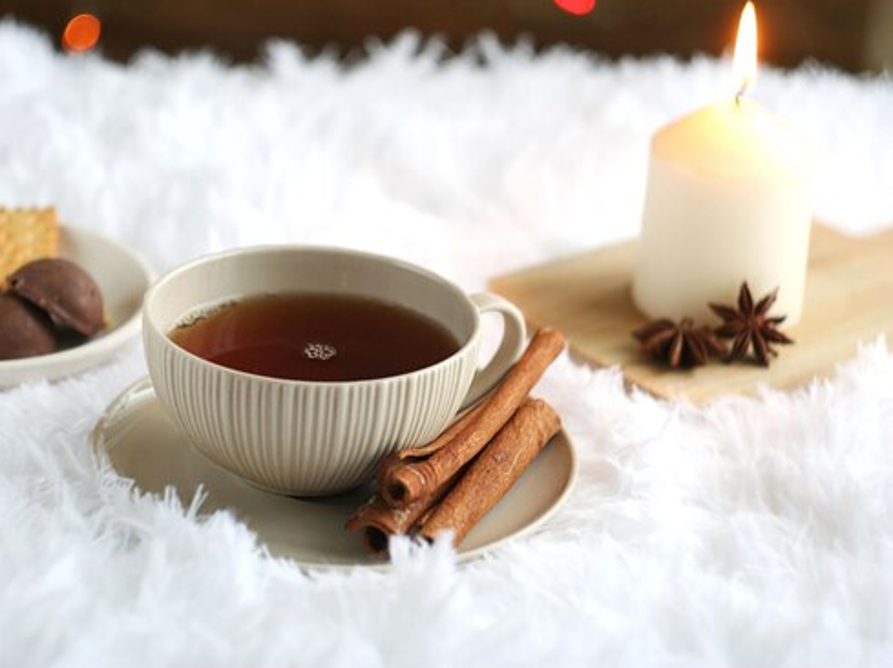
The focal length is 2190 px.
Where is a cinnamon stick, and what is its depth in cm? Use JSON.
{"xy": [472, 431], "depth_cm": 69.8}
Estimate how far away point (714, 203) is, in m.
0.828
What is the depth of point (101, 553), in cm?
66.5
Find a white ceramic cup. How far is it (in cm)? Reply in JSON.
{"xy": [300, 407], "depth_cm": 65.5}
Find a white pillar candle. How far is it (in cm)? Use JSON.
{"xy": [724, 210], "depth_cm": 82.7}
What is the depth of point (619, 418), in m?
0.747
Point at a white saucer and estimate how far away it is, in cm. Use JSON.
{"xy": [302, 517], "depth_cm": 68.3}
